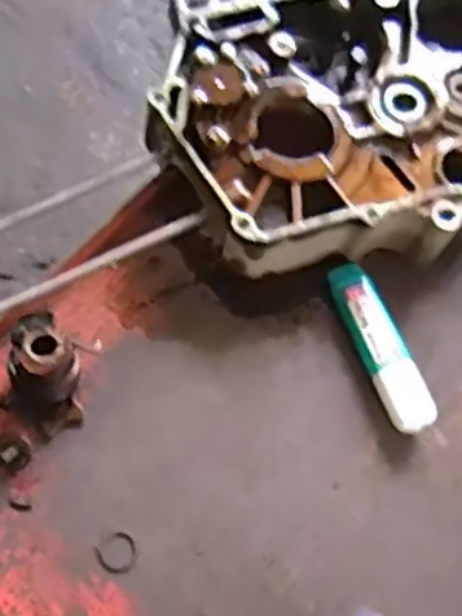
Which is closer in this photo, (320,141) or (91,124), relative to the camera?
(320,141)

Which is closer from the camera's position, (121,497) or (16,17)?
(121,497)

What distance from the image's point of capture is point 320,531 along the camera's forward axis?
43.9 centimetres

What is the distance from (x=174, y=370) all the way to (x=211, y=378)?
22 millimetres

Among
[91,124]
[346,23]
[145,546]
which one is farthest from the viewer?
[91,124]

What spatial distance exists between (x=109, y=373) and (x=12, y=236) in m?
0.247

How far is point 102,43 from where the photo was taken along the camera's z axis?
2.660 feet

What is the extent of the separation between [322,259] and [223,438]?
0.417ft

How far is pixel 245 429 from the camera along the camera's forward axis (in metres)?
0.464

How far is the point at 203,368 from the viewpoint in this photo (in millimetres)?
481

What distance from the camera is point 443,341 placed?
504 millimetres

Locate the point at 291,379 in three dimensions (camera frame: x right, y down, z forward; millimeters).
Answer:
(35, 42, 481)

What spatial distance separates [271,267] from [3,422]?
0.589 feet

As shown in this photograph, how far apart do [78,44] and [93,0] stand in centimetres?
6.3

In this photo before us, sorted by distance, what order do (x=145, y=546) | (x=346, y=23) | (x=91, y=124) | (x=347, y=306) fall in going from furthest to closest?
(x=91, y=124) → (x=346, y=23) → (x=347, y=306) → (x=145, y=546)

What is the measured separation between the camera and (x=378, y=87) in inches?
20.77

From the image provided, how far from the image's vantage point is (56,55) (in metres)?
0.799

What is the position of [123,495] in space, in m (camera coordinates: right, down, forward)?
(-0.058, 0.102, 0.444)

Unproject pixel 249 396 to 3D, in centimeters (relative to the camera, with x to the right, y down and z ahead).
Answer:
(1.0, 5.1, 47.4)

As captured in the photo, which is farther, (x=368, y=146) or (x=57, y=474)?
(x=368, y=146)

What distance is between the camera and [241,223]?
1.530 ft

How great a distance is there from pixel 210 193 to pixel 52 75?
1.207 ft

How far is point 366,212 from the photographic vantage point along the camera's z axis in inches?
19.03
